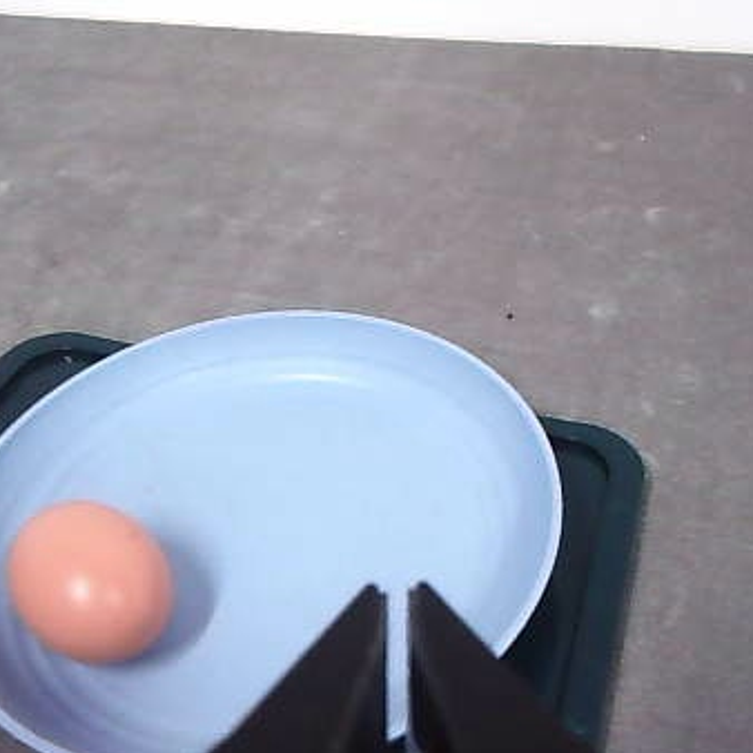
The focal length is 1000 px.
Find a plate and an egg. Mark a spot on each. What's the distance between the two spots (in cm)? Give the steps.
Plate: at (308, 457), depth ~ 37.2 cm
Egg: at (90, 575), depth ~ 29.3 cm
Offset across the image ~ 6.3 cm
Depth offset = 37.2 - 29.3 = 7.9 cm
Straight-line distance = sqrt(offset across the image**2 + depth offset**2) = sqrt(6.3**2 + 7.9**2) = 10.1 cm
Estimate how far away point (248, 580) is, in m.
0.334
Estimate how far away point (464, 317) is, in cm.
44.8
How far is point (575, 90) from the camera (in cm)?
61.2
